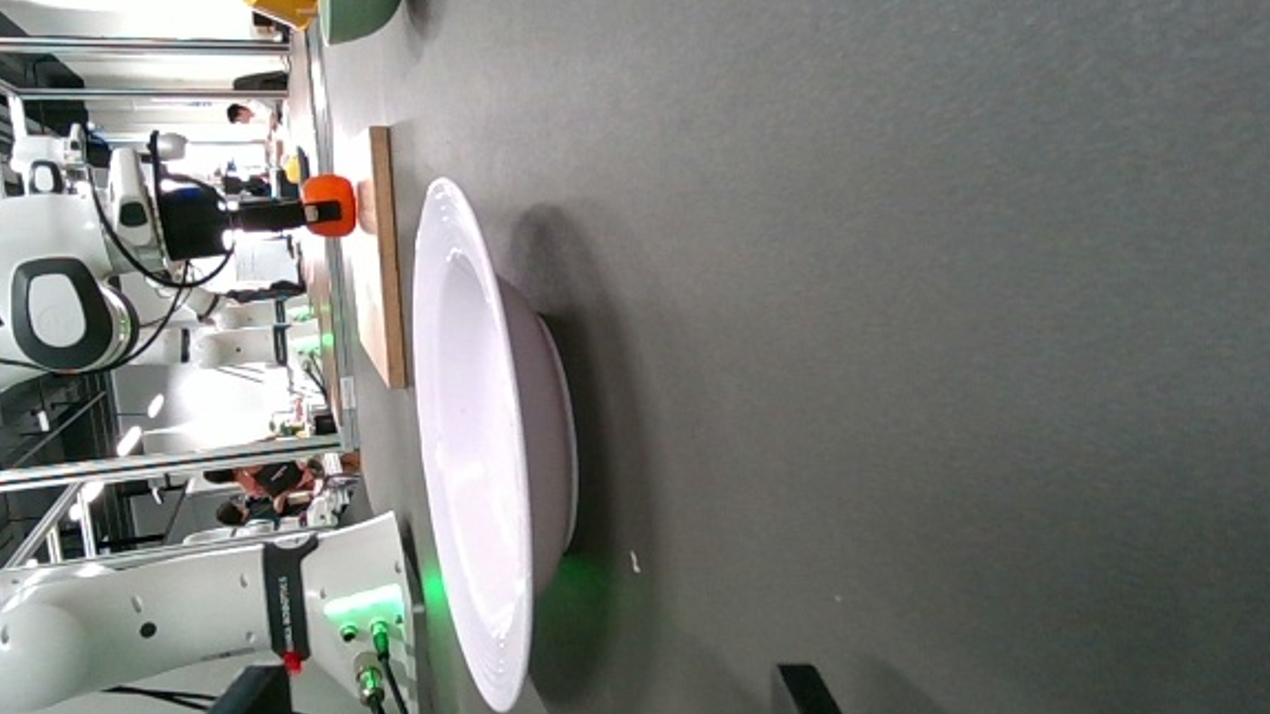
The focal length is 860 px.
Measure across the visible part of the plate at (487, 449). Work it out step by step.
Actual size ≈ 15.8 cm
Edges: (473, 211), (524, 684)
Size in the image = √((524 - 473)² + (684 - 211)²) = 476 px
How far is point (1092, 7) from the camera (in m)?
0.107
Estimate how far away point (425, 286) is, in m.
0.415
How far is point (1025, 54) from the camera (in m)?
0.117
